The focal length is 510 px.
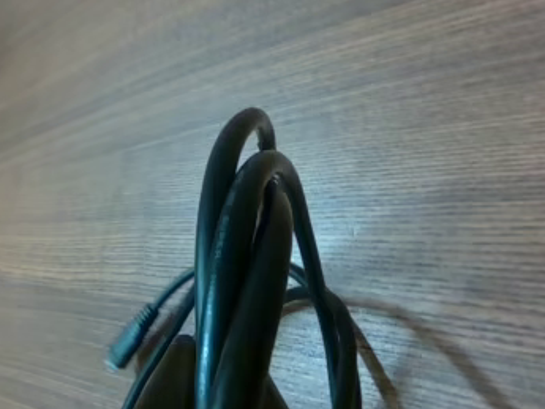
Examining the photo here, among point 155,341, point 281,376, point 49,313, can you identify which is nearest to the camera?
point 281,376

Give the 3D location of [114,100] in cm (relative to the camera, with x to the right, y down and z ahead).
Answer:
(-12.6, -8.3, 39.2)

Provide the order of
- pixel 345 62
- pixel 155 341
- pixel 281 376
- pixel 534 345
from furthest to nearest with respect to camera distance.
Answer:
pixel 155 341, pixel 345 62, pixel 281 376, pixel 534 345

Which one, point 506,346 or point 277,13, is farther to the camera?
point 277,13

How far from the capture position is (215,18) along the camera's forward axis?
34.0 cm

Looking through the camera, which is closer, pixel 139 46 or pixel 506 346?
pixel 506 346

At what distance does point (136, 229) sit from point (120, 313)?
5.4 centimetres

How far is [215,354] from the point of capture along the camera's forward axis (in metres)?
0.072

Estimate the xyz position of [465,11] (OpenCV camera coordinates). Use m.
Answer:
(0.084, -0.085, 0.230)

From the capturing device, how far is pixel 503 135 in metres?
0.207

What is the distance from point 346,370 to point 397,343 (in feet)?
0.075

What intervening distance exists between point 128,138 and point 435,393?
0.262 meters

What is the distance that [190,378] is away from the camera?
74 mm

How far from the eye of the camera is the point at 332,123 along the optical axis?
257mm

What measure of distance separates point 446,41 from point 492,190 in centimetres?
7.2

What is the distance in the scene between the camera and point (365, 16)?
0.860 feet

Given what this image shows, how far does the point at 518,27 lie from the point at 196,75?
194mm

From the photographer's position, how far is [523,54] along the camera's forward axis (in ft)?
0.688

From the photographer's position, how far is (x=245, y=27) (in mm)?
317

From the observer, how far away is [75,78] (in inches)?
17.61

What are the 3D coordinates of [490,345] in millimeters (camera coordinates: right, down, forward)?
(75, 49, 191)

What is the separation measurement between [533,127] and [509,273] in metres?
0.056

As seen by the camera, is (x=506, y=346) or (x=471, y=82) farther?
(x=471, y=82)
